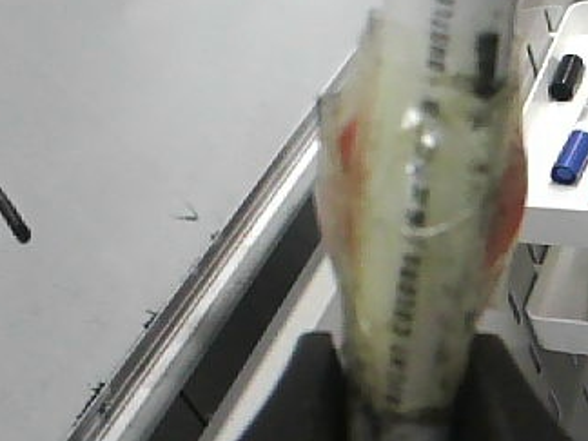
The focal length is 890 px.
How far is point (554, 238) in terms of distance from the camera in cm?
44.7

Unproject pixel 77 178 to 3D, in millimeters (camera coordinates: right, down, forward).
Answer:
(-56, -11, 244)

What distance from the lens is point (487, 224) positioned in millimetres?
96

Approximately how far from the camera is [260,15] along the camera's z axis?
0.302 meters

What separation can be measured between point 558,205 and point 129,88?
25.3cm

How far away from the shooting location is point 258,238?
0.978ft

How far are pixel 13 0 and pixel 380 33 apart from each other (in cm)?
16.0

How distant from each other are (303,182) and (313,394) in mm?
223

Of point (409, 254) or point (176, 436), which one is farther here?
point (176, 436)

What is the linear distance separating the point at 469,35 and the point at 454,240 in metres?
0.022

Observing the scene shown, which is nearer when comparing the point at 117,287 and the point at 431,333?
the point at 431,333

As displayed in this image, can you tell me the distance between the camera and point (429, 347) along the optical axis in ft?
0.327

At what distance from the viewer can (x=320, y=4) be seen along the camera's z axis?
330 mm

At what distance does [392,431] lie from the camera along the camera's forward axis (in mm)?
102

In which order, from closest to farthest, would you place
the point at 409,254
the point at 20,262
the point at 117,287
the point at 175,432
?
1. the point at 409,254
2. the point at 20,262
3. the point at 117,287
4. the point at 175,432

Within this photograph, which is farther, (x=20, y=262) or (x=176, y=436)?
(x=176, y=436)

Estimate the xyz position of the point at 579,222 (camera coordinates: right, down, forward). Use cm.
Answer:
(14.1, 0.1, 43.2)

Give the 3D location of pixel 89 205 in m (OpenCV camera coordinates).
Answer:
(-0.054, -0.004, 0.247)

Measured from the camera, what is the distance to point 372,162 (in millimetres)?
96

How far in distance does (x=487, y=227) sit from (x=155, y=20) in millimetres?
188

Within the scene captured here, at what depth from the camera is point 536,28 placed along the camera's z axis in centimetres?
52.7

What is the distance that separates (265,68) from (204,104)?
3.4 cm

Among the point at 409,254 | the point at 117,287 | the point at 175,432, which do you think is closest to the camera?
the point at 409,254
